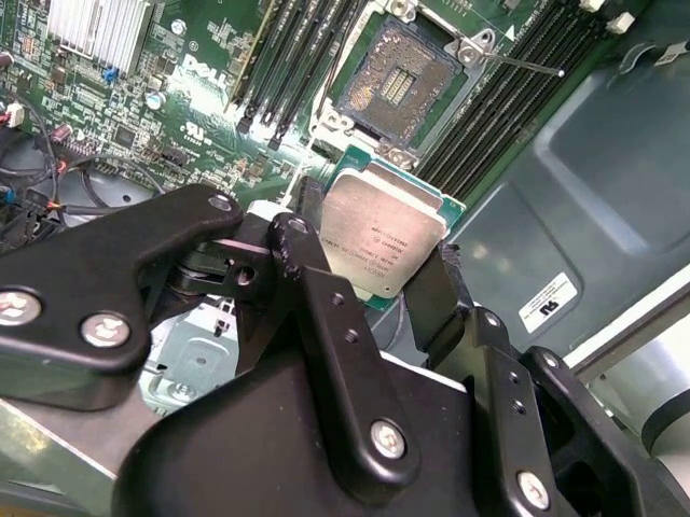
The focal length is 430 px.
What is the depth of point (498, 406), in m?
0.084
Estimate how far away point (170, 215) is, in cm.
9.2
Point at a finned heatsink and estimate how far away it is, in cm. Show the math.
Location: (104, 31)
Endpoints: (55, 37), (143, 37)
Apparent size = 143 - 55 = 88 px
Actual size ≈ 4.8 cm
Distance from the camera = focal length * actual size / apparent size = 430 * 4.8 / 88 = 23.5 cm
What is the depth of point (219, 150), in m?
0.274
